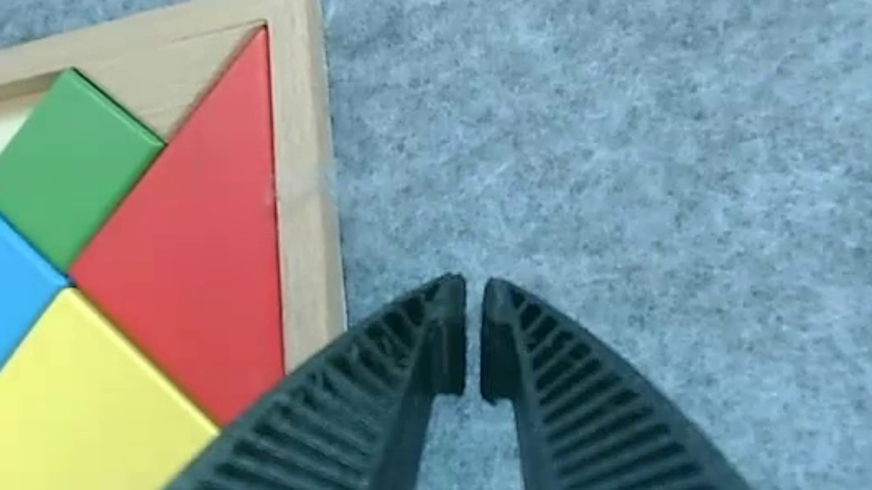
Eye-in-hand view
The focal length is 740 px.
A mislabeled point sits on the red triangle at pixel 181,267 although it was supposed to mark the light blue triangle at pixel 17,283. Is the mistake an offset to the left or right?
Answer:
right
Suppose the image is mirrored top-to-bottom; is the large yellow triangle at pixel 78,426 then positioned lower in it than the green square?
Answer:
no
